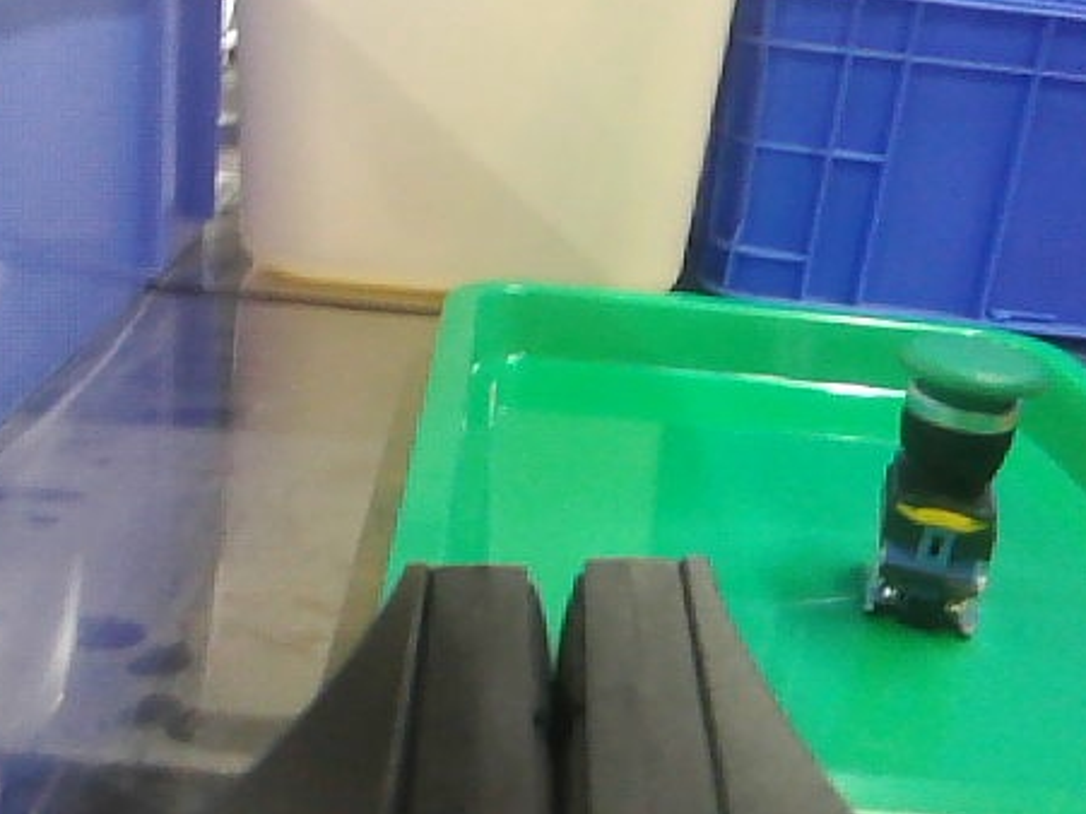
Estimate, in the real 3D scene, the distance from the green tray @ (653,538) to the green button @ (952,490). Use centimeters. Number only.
9.1
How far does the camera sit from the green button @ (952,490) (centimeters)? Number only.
31.3
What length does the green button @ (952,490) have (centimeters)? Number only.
8.0
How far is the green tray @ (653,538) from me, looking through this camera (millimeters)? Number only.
362
